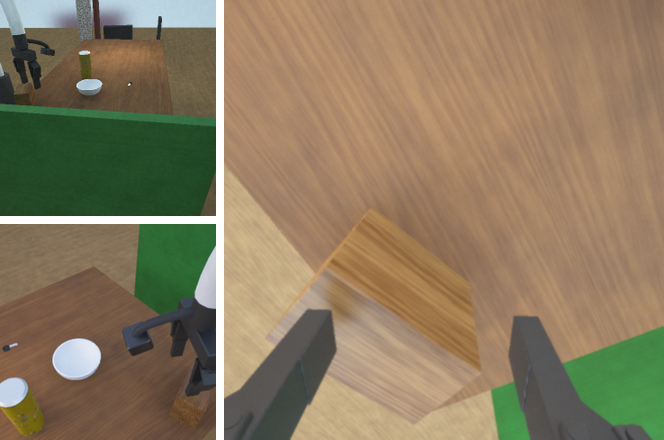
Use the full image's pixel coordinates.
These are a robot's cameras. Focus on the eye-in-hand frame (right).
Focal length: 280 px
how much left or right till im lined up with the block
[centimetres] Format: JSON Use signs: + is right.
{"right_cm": -1.4}

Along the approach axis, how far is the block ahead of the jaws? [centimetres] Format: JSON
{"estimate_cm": 0.9}

